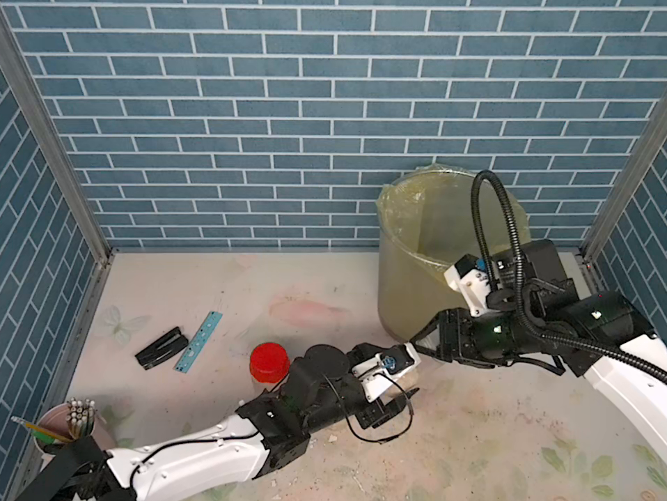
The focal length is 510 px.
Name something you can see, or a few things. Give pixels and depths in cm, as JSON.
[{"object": "black stapler", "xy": [170, 343], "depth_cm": 103.4}, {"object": "teal ruler", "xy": [201, 338], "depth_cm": 107.4}]
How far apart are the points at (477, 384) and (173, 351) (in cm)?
60.9
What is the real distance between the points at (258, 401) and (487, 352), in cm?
29.4
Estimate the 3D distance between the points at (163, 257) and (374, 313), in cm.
53.1
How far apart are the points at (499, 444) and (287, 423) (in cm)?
47.3
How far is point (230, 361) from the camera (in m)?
1.046
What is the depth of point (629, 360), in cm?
46.0
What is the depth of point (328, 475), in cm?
89.2
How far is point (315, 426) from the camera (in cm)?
66.4
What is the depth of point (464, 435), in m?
0.941
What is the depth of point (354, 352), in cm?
72.9
